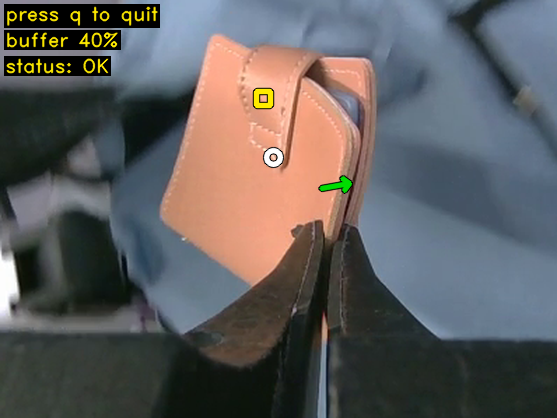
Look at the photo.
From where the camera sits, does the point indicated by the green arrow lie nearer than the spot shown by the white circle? Yes.
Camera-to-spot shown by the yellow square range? ~164 mm.
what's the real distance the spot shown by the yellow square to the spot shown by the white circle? ~18 mm.
